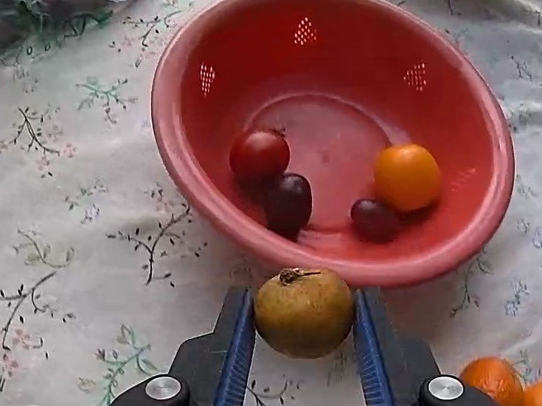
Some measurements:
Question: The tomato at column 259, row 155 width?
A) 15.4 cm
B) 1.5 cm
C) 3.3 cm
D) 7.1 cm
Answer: C) 3.3 cm

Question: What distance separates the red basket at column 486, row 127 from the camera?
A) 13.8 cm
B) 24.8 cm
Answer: B) 24.8 cm

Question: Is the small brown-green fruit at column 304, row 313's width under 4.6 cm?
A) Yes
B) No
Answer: A) Yes

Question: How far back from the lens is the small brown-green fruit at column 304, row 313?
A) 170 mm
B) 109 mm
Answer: B) 109 mm

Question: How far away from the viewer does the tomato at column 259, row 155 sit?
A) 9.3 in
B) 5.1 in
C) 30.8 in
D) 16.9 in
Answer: A) 9.3 in

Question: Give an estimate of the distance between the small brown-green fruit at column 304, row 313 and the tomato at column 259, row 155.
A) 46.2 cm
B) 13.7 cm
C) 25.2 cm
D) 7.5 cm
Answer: B) 13.7 cm

